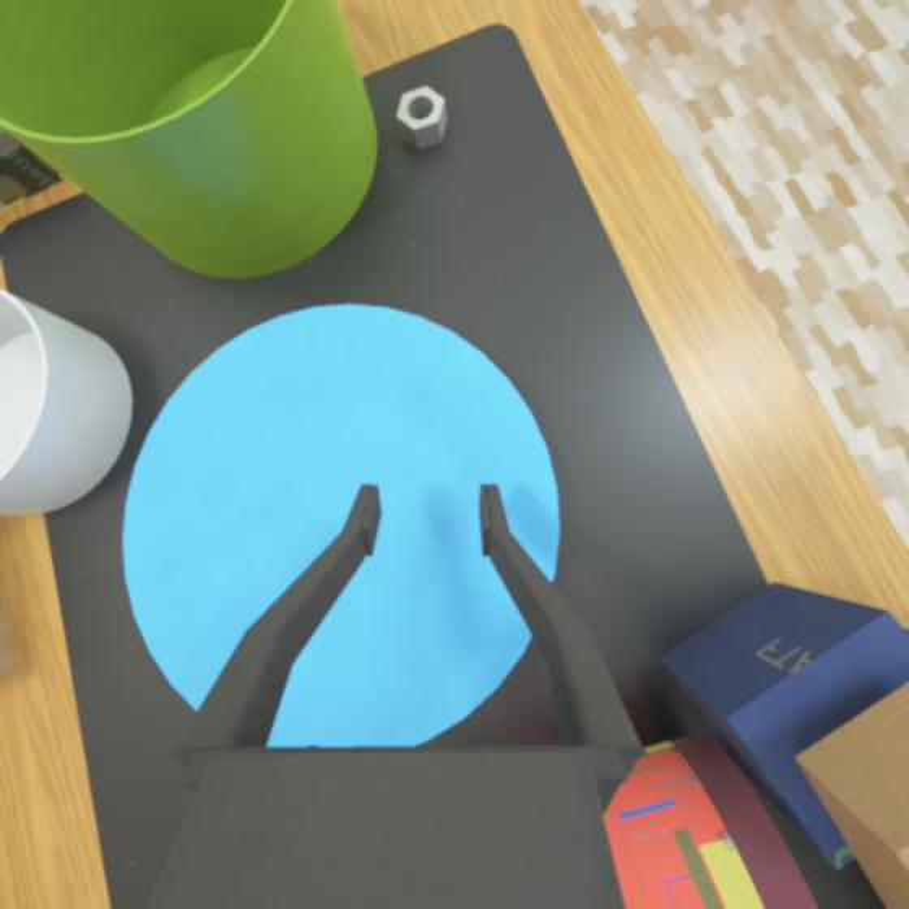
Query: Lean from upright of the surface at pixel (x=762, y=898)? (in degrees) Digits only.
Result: 71
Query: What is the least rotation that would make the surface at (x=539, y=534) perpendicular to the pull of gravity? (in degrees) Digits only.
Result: 23
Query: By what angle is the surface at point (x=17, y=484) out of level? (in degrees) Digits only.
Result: 88
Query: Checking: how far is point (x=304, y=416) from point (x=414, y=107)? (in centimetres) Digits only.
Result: 20.0
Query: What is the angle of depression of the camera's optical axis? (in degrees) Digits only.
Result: 80
